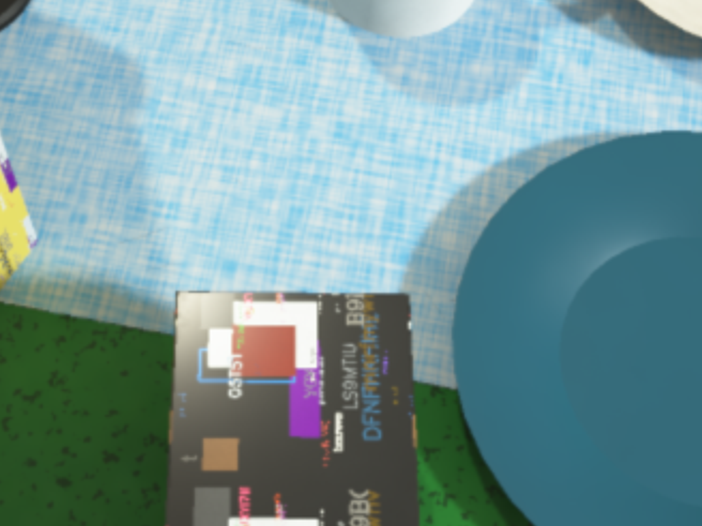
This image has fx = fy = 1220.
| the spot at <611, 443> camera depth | 17 inches. |
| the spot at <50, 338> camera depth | 17 inches. |
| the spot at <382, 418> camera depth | 14 inches. |
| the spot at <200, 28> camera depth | 20 inches. |
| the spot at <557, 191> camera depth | 18 inches. |
